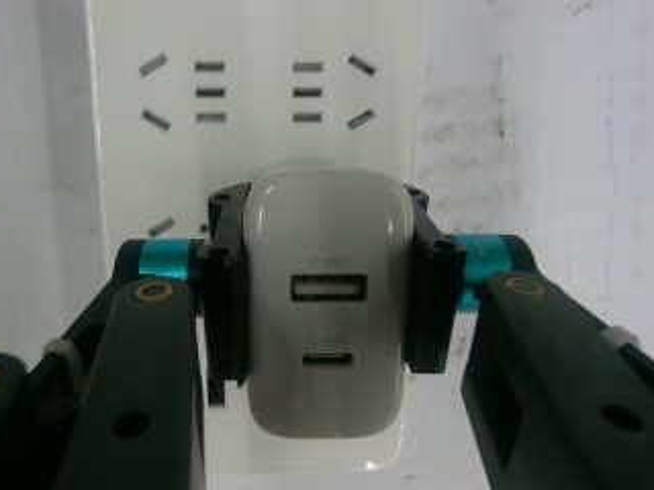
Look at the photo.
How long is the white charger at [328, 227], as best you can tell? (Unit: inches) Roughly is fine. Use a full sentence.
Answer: Physically, the white charger at [328, 227] is about 2 inches in length.
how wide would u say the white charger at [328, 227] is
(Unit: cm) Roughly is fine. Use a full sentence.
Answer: A gripper closing on the white charger at [328, 227] needs an opening of about 3 centimetres.
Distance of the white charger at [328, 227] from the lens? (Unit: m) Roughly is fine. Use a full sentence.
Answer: From the viewpoint of this photo, the white charger at [328, 227] is 0.09 metres away.
